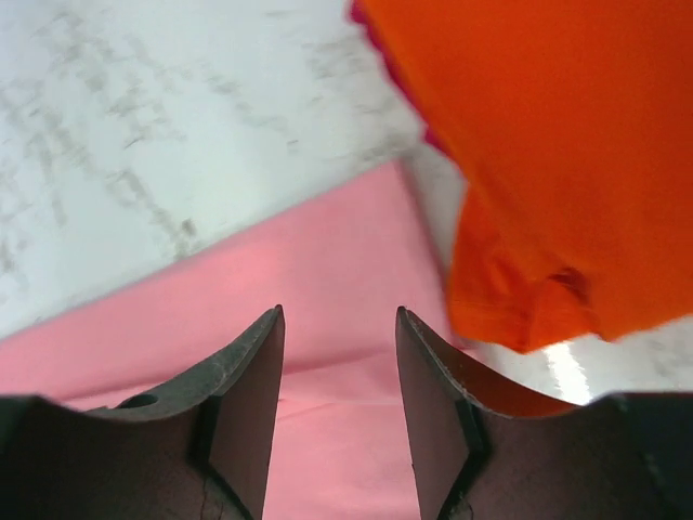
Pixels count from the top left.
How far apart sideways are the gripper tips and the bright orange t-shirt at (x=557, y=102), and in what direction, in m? 0.090 meters to the right
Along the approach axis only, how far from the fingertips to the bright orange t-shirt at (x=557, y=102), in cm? 8.0 centimeters
